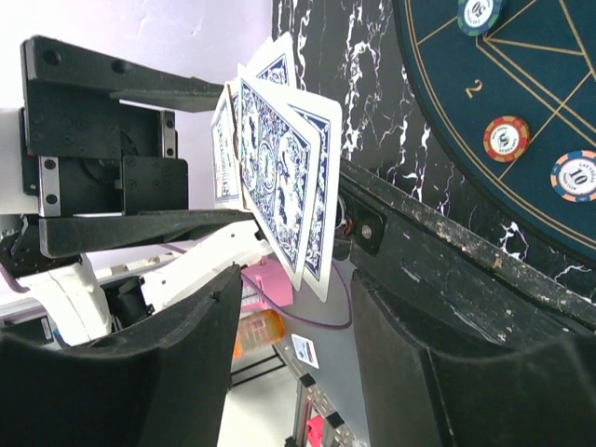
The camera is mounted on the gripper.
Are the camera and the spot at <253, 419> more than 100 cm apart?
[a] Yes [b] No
[a] Yes
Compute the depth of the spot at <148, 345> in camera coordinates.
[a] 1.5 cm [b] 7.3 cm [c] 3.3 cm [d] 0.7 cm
[b] 7.3 cm
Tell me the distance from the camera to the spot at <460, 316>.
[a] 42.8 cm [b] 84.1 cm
[a] 42.8 cm
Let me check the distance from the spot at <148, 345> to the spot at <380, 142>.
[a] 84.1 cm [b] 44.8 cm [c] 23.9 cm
[b] 44.8 cm
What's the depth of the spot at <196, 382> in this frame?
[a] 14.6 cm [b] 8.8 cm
[b] 8.8 cm
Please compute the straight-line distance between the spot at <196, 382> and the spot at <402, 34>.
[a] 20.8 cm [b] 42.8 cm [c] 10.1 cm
[b] 42.8 cm
